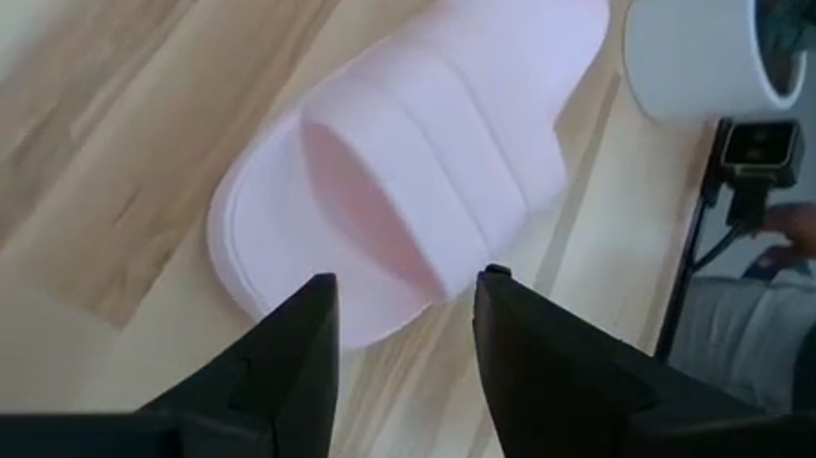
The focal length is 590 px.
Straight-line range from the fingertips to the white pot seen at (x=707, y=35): 33.5 centimetres.
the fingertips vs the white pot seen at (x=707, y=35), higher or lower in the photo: Lower.
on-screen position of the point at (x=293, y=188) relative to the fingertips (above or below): Above.
